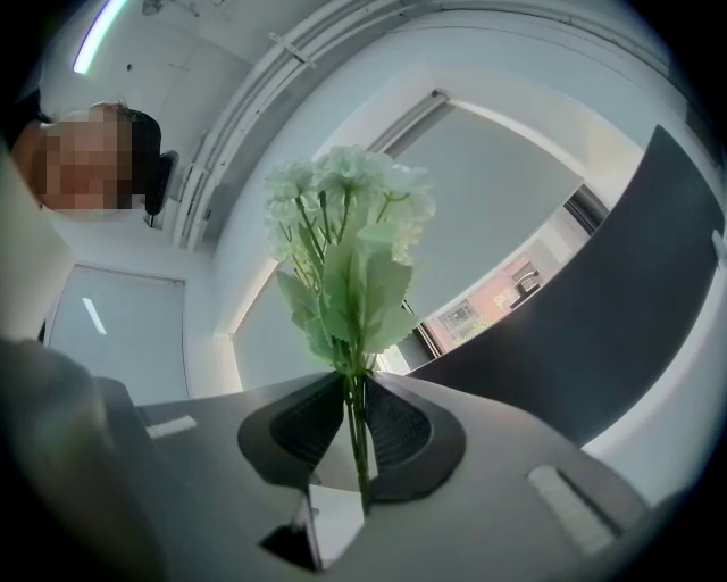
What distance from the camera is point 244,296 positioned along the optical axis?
0.98m

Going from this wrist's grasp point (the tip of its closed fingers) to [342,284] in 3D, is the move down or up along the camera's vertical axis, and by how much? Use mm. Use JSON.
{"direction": "up", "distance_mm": 55}

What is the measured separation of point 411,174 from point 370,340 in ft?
0.34

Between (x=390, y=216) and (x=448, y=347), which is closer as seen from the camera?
(x=390, y=216)

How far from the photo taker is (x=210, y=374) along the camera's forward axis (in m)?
0.96

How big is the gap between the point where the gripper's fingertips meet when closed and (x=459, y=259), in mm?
432

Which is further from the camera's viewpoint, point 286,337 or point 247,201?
point 247,201

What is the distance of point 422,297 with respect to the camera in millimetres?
464

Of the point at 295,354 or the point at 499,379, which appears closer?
the point at 499,379

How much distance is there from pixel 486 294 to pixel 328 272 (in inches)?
19.62

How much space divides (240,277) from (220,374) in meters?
0.83

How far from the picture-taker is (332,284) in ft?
0.29

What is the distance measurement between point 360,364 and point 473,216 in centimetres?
50.0

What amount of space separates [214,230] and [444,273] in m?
2.46

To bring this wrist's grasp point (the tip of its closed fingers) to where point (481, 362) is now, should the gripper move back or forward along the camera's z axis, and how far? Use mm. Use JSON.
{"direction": "forward", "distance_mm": 65}

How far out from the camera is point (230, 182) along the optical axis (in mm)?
1375

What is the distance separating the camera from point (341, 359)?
0.10m

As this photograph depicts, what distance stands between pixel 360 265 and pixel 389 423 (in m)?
0.08

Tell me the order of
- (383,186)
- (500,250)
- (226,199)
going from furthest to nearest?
1. (226,199)
2. (500,250)
3. (383,186)

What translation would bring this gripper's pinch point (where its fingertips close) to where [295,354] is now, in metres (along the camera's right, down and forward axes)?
(-0.271, 0.231, 0.577)

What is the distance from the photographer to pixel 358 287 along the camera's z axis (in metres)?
0.09

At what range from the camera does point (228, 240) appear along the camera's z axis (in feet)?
3.88

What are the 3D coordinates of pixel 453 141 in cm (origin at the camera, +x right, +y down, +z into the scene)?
(32.3, -50.7, 44.3)

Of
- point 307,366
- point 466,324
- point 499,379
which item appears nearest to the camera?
point 499,379

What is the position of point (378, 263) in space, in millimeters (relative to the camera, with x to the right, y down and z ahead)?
(9, -12, 85)

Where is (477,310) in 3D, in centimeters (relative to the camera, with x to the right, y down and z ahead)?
(34.4, 6.8, 44.5)

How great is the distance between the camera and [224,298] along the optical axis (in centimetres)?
103.7
